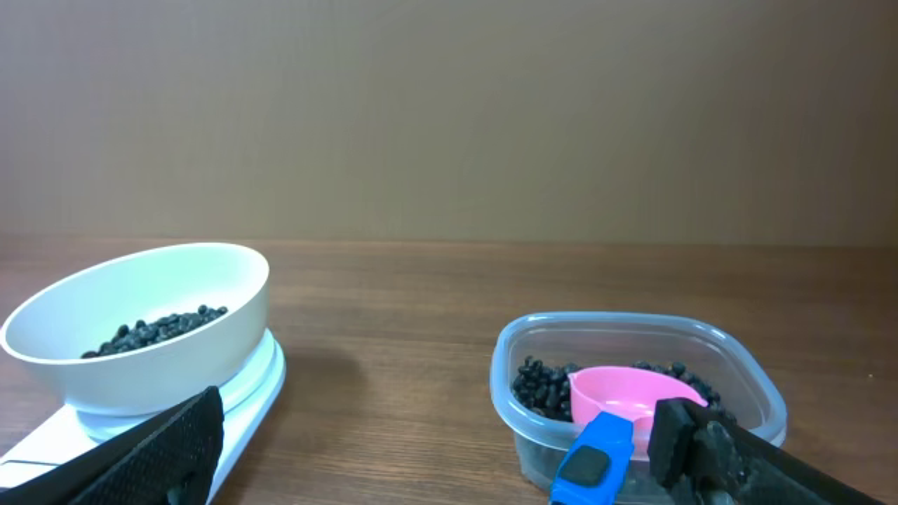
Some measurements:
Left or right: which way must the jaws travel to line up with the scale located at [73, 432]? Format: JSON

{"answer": "left"}

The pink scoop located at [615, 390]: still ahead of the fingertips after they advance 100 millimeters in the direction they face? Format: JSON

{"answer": true}

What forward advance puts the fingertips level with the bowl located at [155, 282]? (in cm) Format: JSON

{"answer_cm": 27.5}

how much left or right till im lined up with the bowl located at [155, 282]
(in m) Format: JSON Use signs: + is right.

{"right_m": -0.255}

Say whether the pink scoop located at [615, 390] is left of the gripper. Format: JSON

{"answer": false}

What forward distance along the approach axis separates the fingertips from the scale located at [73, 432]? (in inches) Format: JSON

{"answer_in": 6.3}

